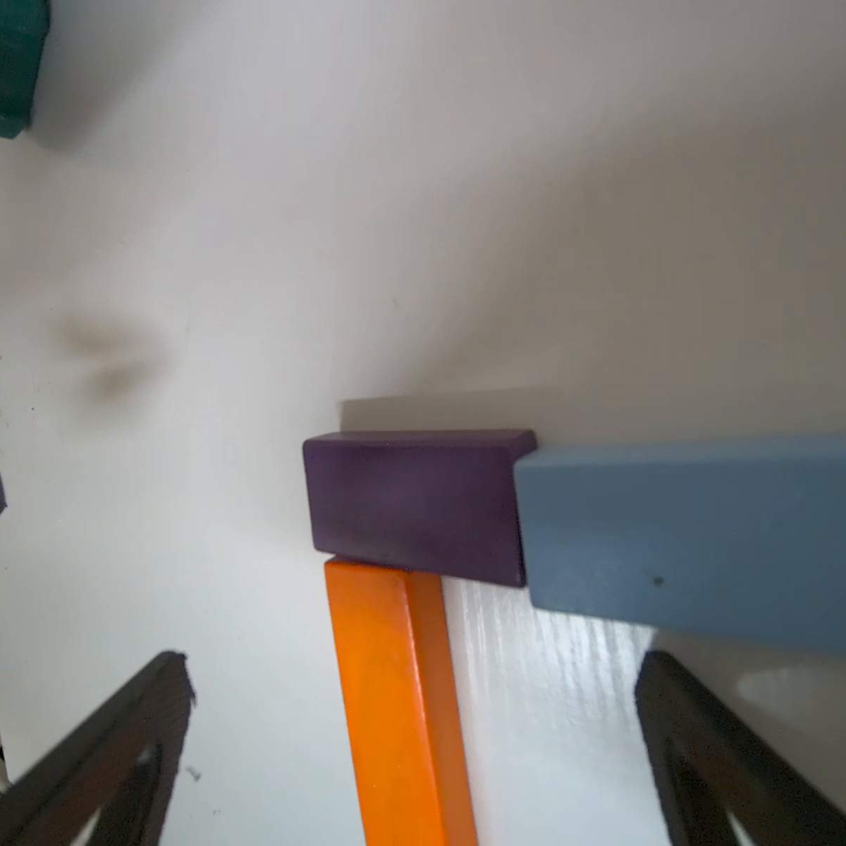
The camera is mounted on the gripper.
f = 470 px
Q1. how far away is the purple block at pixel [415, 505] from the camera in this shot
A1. The distance from the camera to the purple block at pixel [415, 505] is 112 mm.

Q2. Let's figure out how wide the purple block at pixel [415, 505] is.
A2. The physical width of the purple block at pixel [415, 505] comes out to 31 mm.

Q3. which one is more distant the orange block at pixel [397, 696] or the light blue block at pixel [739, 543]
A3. Between the orange block at pixel [397, 696] and the light blue block at pixel [739, 543], the greater distance from the camera belongs to the orange block.

